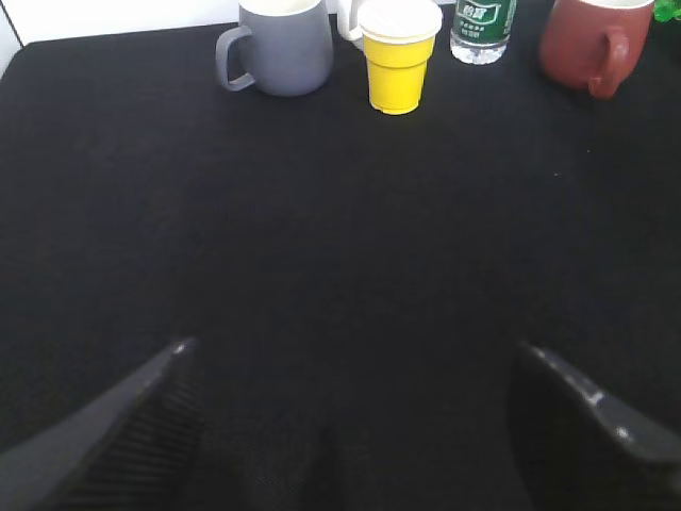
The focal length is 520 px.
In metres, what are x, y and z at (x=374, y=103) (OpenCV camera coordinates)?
(0.031, -0.125, 0.487)

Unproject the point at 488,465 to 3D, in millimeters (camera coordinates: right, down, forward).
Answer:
(75, 116, 268)

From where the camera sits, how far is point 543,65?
0.51 metres

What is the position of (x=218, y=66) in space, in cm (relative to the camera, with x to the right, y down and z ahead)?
(-10.5, -14.8, 45.5)

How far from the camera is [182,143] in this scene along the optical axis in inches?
18.03

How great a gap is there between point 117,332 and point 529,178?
31.9 centimetres

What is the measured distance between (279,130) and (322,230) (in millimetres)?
131

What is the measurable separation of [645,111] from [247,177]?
356 millimetres

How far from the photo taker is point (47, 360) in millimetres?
316

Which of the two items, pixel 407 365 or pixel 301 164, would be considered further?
pixel 301 164

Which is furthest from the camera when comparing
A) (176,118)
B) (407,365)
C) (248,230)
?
(176,118)

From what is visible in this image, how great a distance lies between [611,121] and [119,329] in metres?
0.43

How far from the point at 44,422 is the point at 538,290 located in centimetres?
30.4

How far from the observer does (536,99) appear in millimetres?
490

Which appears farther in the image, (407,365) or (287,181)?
(287,181)

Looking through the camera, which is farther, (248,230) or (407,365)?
(248,230)

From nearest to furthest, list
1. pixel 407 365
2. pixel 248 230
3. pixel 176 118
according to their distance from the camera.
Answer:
pixel 407 365 → pixel 248 230 → pixel 176 118

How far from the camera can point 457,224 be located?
38.3 cm

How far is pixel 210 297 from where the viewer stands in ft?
1.13

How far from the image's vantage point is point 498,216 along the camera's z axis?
1.270 feet

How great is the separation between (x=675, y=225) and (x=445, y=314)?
187 millimetres

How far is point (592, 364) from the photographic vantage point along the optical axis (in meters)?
0.30

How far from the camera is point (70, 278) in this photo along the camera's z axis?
14.11 inches
